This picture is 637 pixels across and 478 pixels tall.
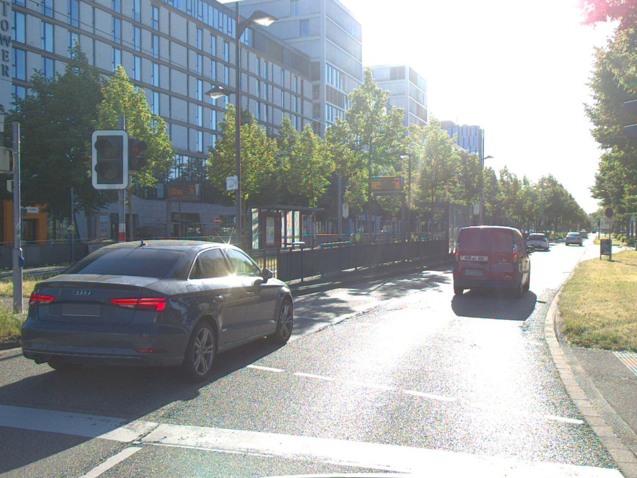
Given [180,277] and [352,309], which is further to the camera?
[352,309]

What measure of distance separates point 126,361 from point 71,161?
39.2m

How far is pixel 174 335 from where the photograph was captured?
6.02m

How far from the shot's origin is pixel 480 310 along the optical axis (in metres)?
13.4

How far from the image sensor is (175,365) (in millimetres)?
6175

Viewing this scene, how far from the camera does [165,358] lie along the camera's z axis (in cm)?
594

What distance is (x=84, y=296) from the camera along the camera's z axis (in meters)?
5.63

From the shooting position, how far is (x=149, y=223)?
69070 millimetres

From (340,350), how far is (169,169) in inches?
958

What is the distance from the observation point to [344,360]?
25.8 ft

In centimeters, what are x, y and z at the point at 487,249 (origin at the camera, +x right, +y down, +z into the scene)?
(420, 26, 1574)

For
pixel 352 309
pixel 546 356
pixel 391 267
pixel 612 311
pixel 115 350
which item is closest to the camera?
pixel 115 350

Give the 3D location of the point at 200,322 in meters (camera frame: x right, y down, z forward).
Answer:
(-1.20, 0.81, 6.65)

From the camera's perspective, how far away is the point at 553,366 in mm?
7781

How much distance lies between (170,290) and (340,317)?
617cm

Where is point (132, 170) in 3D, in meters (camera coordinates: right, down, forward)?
(-3.26, -1.15, 11.42)

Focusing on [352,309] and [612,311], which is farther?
[352,309]

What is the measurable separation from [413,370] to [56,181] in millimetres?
38853

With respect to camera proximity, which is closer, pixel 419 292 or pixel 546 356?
pixel 546 356

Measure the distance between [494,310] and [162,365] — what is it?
9.06 metres

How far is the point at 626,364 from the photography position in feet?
25.8

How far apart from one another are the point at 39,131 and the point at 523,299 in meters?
32.9

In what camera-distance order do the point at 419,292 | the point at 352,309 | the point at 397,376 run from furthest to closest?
the point at 419,292, the point at 352,309, the point at 397,376
